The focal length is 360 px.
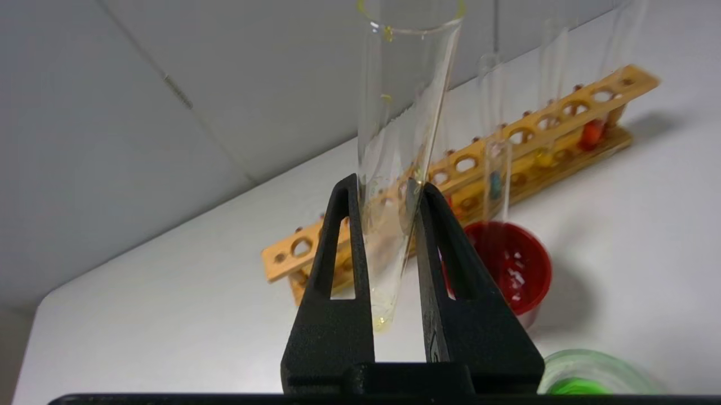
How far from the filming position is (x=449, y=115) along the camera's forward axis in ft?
1.687

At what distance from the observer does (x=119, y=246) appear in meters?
0.548

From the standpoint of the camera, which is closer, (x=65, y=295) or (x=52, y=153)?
(x=52, y=153)

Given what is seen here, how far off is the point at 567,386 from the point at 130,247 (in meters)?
0.590

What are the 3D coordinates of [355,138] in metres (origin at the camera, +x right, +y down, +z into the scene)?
(-0.003, -0.092, 0.546)

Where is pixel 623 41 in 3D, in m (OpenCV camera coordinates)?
(0.368, -0.219, 0.497)

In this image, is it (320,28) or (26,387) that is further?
(26,387)

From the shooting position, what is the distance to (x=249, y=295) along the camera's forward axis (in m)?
0.444

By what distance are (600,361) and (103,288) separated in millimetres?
619

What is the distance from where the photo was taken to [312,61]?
0.448 meters

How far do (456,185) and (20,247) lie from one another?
0.570 meters

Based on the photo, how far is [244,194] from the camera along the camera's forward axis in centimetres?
54.9

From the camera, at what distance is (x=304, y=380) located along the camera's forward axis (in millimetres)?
66

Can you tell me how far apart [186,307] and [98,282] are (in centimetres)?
18.6

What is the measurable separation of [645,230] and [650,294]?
0.216ft

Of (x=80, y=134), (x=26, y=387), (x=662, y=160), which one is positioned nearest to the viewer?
(x=662, y=160)

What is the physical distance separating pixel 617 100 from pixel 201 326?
0.511 meters

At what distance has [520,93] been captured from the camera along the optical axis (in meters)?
0.497

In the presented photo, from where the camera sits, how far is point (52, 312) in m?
0.533

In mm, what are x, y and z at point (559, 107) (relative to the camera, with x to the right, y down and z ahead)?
(198, -91, 353)

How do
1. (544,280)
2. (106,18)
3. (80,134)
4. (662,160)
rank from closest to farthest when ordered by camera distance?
(544,280) < (106,18) < (662,160) < (80,134)

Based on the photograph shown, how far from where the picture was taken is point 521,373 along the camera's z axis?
0.064 m

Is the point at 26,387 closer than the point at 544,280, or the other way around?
the point at 544,280
